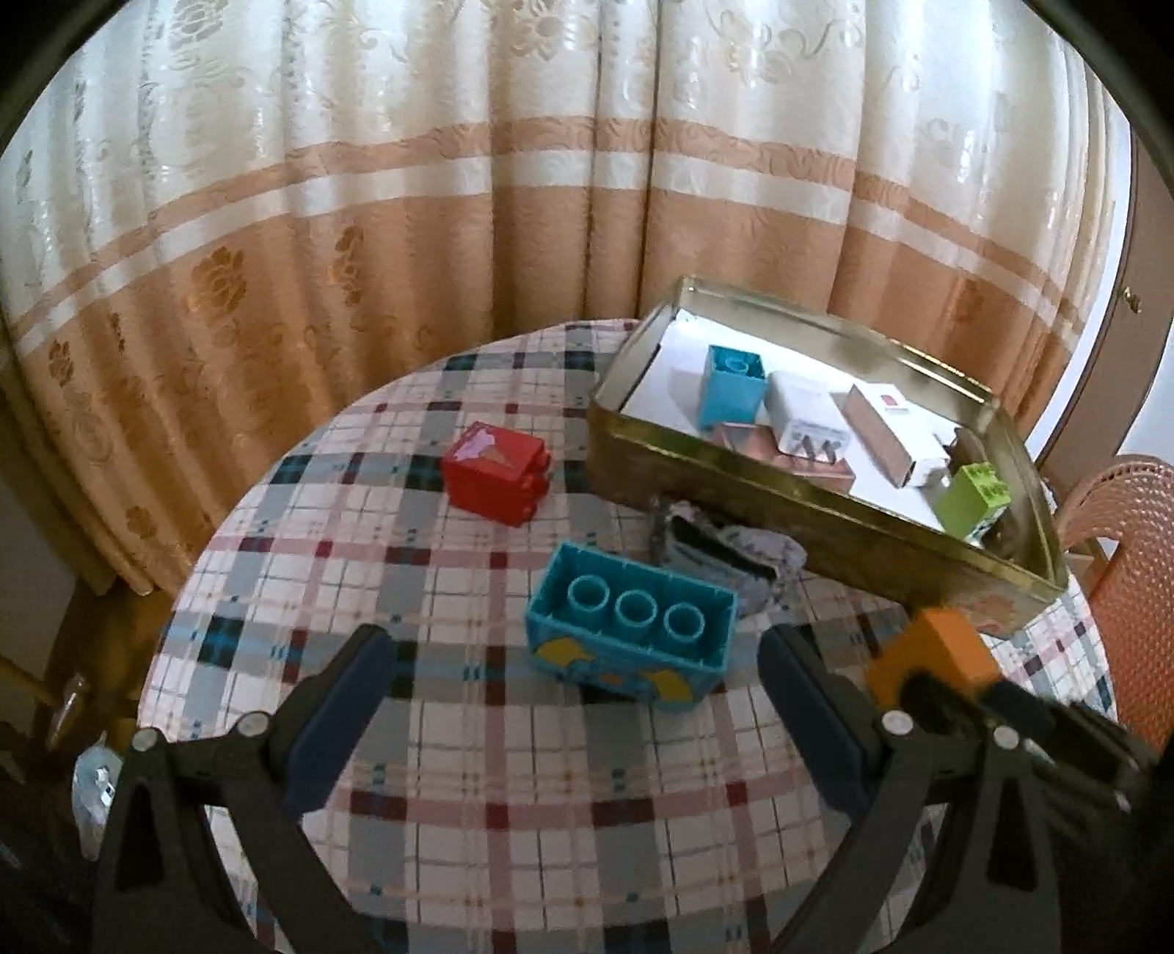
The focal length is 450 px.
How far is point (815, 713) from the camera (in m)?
0.07
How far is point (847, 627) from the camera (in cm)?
17.4
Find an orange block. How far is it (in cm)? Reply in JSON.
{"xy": [939, 643], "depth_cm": 11.5}
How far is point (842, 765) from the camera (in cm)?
6.1
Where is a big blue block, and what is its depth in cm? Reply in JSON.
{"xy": [617, 624], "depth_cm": 13.5}
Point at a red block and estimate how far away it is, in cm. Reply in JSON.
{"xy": [495, 468], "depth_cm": 19.3}
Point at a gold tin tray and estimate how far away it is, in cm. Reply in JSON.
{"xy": [862, 544], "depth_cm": 17.0}
